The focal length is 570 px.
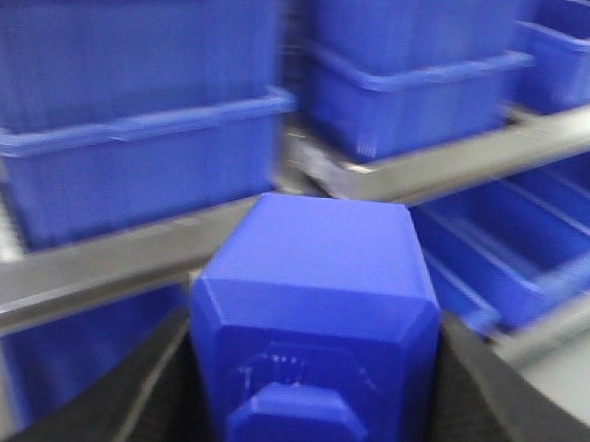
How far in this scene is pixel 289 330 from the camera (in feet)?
0.307

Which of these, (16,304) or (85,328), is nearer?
(16,304)

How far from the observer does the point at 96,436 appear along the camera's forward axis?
74 millimetres

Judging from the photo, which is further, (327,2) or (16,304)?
(327,2)

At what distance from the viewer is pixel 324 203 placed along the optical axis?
14.9cm

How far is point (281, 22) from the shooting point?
0.757 meters

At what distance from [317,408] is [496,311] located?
147.2cm

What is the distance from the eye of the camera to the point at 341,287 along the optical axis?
0.328 ft

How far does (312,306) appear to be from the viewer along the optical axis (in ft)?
0.318

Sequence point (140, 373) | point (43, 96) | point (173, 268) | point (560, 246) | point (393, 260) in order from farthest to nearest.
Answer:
point (560, 246) > point (173, 268) > point (43, 96) > point (393, 260) > point (140, 373)

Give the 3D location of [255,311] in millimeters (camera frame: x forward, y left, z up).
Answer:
(97, 7, -15)

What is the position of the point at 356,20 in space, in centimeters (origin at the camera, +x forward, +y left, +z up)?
(86.4, -9.5, 30.8)

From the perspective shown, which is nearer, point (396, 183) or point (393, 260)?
point (393, 260)

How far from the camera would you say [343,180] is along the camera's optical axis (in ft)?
2.991

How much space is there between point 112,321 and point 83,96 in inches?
28.75

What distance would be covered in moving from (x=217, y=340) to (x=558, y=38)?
1.177 m

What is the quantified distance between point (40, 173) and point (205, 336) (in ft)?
2.100

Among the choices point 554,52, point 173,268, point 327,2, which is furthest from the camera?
point 554,52

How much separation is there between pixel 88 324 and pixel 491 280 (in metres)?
0.965

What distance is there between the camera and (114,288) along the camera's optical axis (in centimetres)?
76.8

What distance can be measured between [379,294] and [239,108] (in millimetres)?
685

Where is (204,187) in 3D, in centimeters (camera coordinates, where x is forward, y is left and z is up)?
(80.6, 12.7, 4.8)

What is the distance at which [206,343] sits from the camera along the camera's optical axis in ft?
0.323
